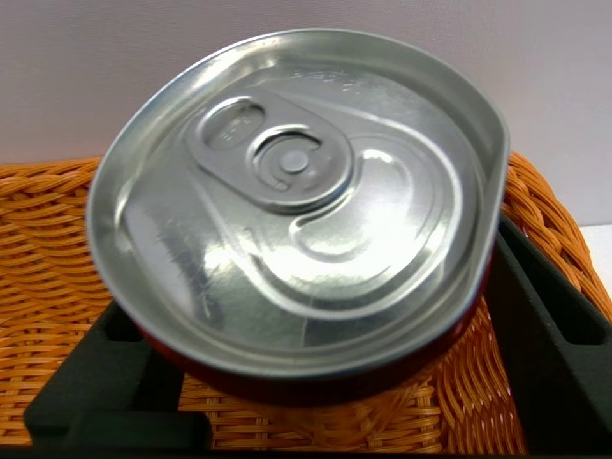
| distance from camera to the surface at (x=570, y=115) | 16 centimeters. |
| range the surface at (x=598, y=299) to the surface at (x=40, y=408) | 14 centimeters. |
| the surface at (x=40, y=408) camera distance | 6 centimeters. |
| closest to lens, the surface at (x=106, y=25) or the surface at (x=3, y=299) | The surface at (x=106, y=25). |
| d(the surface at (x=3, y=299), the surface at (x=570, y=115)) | 27 centimeters. |
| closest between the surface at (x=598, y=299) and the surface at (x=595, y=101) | The surface at (x=598, y=299). |
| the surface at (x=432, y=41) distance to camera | 13 centimeters. |
